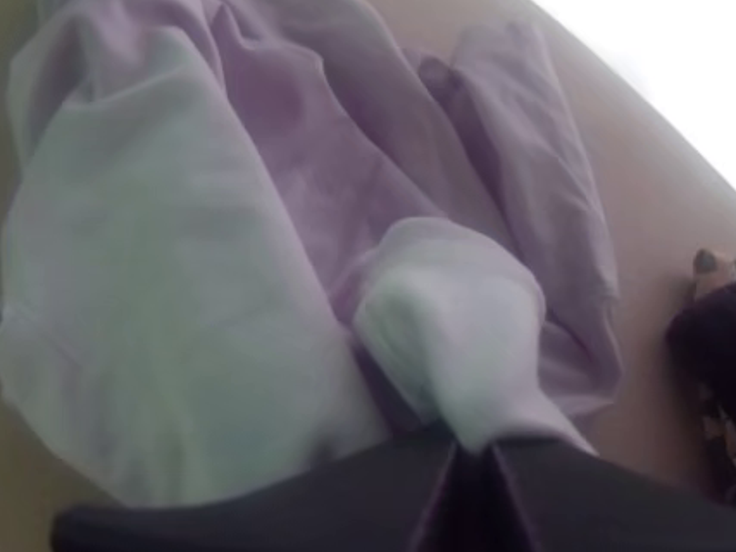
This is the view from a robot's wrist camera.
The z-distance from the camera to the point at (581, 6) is twenty-six inches.
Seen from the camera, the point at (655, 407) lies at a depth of twelve inches.
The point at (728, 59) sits twenty-two inches from the camera.
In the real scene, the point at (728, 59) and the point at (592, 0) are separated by seven inches, point to point.
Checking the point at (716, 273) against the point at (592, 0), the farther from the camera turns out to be the point at (592, 0).
